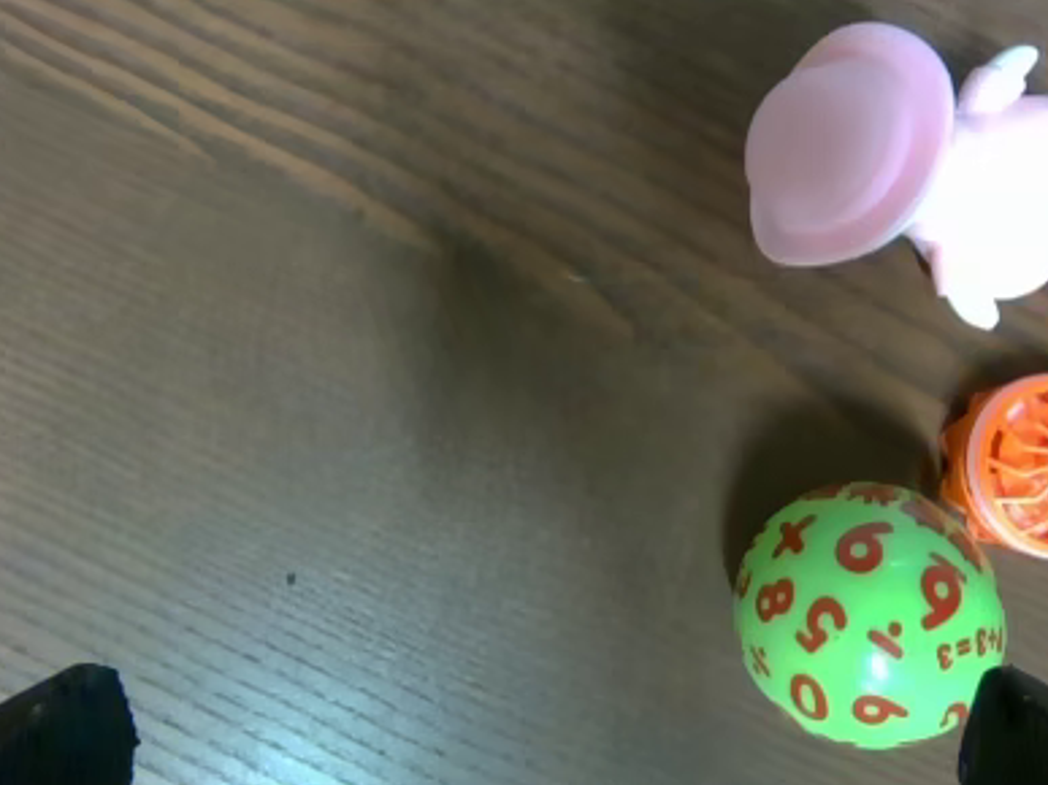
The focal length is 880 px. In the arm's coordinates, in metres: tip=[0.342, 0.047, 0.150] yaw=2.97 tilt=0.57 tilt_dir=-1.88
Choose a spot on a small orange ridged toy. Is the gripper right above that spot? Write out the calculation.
Small orange ridged toy: pixel (1046, 447)
Where the gripper would land: (475, 581)
Gap right in the image ≈ 0.158 m
Gap up in the image ≈ 0.039 m
Image right, in the arm's axes = (cos(yaw), sin(yaw)) = (cos(2.97), sin(2.97)) = (-0.985, 0.171)
Image up, in the arm's axes = (-sin(yaw), cos(yaw)) = (-0.171, -0.985)
Move = gap right * image right + gap up * image up = 0.158 * (-0.985, 0.171) + 0.039 * (-0.171, -0.985) = (-0.162, -0.011) m
Goal = tip + move = (0.342, 0.047) + (-0.162, -0.011) = (0.180, 0.036) m
Length of the move = sqrt((-0.162)^2 + (-0.011)^2) = 0.162 m
Lined up (within 0.02 m)? 0.162 >= 0.02, so no
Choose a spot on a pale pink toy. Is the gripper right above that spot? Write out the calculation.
Pale pink toy: pixel (992, 174)
Where the gripper would land: (475, 581)
Gap right in the image ≈ 0.136 m
Gap up in the image ≈ 0.113 m
Image right, in the arm's axes = (cos(yaw), sin(yaw)) = (cos(2.97), sin(2.97)) = (-0.985, 0.171)
Image up, in the arm's axes = (-sin(yaw), cos(yaw)) = (-0.171, -0.985)
Move = gap right * image right + gap up * image up = 0.136 * (-0.985, 0.171) + 0.113 * (-0.171, -0.985) = (-0.153, -0.088) m
Goal = tip + move = (0.342, 0.047) + (-0.153, -0.088) = (0.189, -0.041) m
Length of the move = sqrt((-0.153)^2 + (-0.088)^2) = 0.177 m
Lined up (within 0.02 m)? 0.177 >= 0.02, so no
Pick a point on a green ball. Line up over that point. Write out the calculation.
Green ball: pixel (870, 618)
Where the gripper would land: (475, 581)
Gap right in the image ≈ 0.088 m
Gap up in the image ≈ -0.002 m
Image right, in the arm's axes = (cos(yaw), sin(yaw)) = (cos(2.97), sin(2.97)) = (-0.985, 0.171)
Image up, in the arm's axes = (-sin(yaw), cos(yaw)) = (-0.171, -0.985)
Move = gap right * image right + gap up * image up = 0.088 * (-0.985, 0.171) + (-0.002) * (-0.171, -0.985) = (-0.086, 0.017) m
Goal = tip + move = (0.342, 0.047) + (-0.086, 0.017) = (0.256, 0.064) m
Length of the move = sqrt((-0.086)^2 + 0.017^2) = 0.088 m
Already lined up (within 0.02 m)? 0.088 >= 0.02, so no
